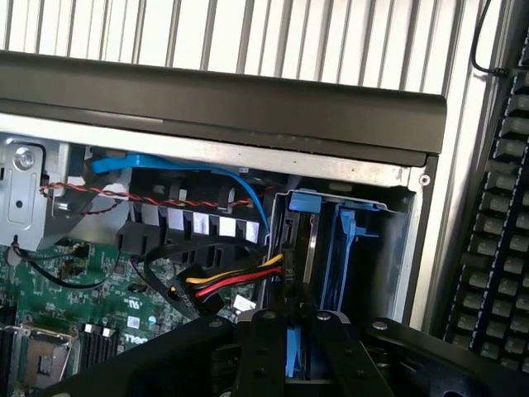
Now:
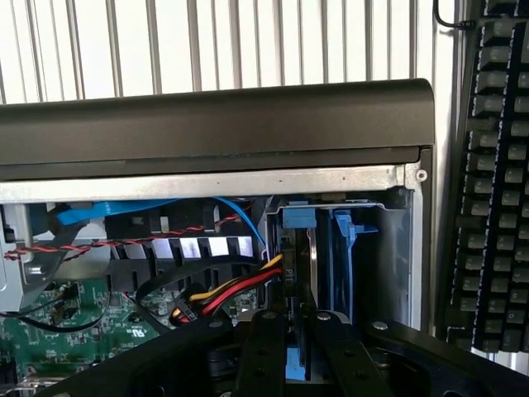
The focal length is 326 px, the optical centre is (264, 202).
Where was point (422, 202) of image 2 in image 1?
[421, 205]
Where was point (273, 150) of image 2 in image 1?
[293, 133]
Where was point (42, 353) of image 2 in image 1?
[42, 305]
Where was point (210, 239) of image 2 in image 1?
[221, 218]
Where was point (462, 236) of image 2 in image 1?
[465, 272]
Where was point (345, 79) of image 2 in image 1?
hidden
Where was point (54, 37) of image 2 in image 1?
[122, 22]
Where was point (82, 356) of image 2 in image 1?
[77, 315]
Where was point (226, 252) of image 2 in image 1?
[233, 234]
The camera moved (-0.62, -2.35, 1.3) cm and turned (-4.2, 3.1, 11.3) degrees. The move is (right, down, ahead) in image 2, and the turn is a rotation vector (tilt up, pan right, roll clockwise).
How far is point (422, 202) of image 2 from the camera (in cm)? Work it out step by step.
Match in image 1: (421, 205)
Lens distortion: small
With the camera's turn undone = (421, 205) rotated by (4.2, -3.1, -11.3) degrees = (396, 153)
Shift in y = 153 - 202 = -49 px
Pixels from centre = 153 - 202 = -49 px
Depth = (focal length × move down - pixels from centre × move ahead) / shift = (326 × (-2.35) - (-49) × 1.3) / (-49) = (-766.1 - (-63.7)) / (-49) = -702.4 / (-49) = 14.3 cm
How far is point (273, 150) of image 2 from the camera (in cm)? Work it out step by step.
Match in image 1: (293, 133)
Lens distortion: small
With the camera's turn undone = (293, 133) rotated by (4.2, -3.1, -11.3) degrees = (259, 105)
Shift in y = 105 - 150 = -45 px
Pixels from centre = 105 - 202 = -97 px
Depth = (focal length × move down - pixels from centre × move ahead) / shift = (326 × (-2.35) - (-97) × 1.3) / (-45) = (-766.1 - (-126.1)) / (-45) = -640 / (-45) = 14.2 cm
